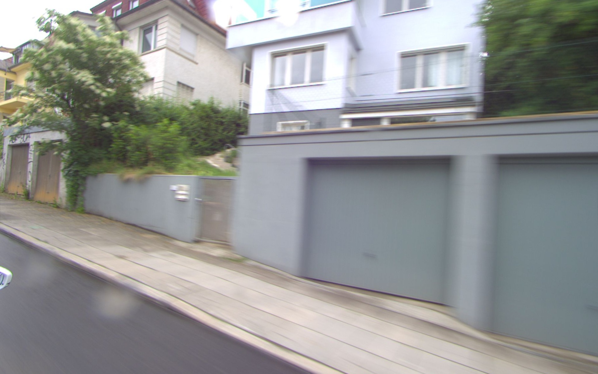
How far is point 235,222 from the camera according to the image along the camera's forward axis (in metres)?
6.55

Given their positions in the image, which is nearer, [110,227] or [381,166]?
[381,166]

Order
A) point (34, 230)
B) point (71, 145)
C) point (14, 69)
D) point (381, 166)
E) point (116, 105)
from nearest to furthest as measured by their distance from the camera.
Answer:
point (381, 166), point (34, 230), point (71, 145), point (116, 105), point (14, 69)

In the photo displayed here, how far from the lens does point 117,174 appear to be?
859cm

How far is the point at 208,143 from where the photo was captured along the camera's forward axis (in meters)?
14.3

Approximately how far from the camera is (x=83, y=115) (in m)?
9.46

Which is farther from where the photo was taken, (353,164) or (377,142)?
(353,164)

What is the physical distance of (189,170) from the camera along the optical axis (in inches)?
392

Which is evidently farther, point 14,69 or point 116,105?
point 14,69

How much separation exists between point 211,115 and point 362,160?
11370 mm

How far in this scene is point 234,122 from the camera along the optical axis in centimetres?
1634

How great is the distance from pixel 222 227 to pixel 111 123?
7.11 metres

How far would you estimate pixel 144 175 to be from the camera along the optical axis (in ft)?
26.4

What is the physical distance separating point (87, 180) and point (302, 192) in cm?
759

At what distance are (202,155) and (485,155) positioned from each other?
1217cm

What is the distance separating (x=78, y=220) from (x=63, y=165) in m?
3.06

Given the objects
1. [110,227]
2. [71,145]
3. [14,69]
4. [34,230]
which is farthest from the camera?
[14,69]

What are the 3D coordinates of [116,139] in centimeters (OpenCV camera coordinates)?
(-573, -167, 959)

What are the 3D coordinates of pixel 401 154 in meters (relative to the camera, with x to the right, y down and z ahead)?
(1.61, -0.63, 4.90)

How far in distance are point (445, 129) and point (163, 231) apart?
21.6ft

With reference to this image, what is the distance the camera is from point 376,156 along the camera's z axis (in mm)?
5103

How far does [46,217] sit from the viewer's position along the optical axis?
8.11 meters

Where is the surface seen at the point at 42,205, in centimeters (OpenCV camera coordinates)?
(-897, 35, 1070)
